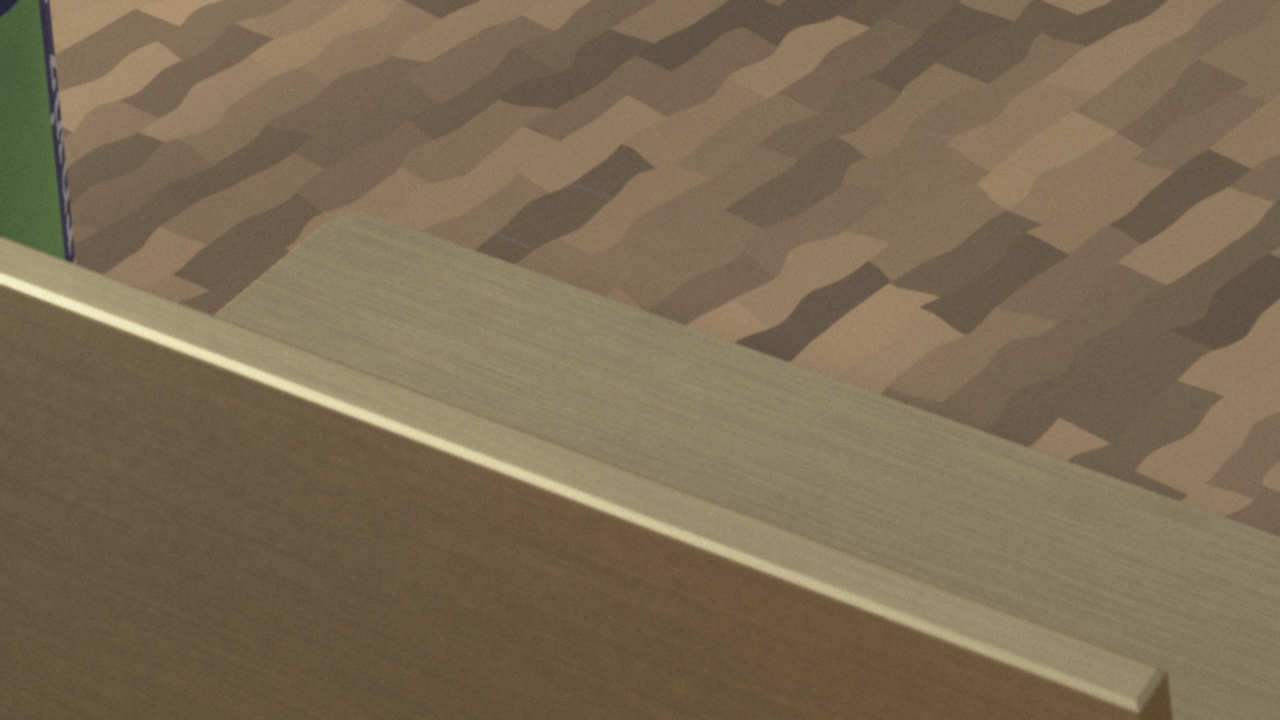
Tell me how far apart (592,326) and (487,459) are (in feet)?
1.238

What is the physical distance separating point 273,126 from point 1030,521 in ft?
0.775

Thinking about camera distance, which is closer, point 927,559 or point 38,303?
point 38,303

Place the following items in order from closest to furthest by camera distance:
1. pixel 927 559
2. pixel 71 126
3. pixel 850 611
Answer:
pixel 850 611 → pixel 927 559 → pixel 71 126

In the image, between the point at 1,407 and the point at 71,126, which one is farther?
the point at 71,126

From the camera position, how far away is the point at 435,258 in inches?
45.07

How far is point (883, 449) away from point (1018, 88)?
6.30 inches

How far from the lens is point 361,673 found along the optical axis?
81.1 centimetres

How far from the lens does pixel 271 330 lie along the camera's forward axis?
1.124 metres

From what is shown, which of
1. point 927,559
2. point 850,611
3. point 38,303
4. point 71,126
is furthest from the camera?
point 71,126

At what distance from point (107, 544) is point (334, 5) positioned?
0.442 metres

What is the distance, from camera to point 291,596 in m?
0.805

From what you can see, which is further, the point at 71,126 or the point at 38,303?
the point at 71,126

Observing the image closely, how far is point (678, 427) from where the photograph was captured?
43.02 inches

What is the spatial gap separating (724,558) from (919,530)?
0.337 metres

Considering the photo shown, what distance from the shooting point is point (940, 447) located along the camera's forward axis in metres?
1.085

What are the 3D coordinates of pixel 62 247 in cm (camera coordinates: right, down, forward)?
(-11.9, -2.3, 108.5)

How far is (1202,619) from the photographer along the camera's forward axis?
3.404ft

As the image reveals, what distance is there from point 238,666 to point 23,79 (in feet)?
0.817

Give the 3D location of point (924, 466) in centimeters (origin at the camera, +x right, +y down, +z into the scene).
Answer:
(5.9, 2.2, 108.0)

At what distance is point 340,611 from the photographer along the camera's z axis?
800 mm

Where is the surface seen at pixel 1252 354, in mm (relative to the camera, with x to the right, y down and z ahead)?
(132, -1, 1130)

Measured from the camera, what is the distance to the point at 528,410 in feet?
3.604
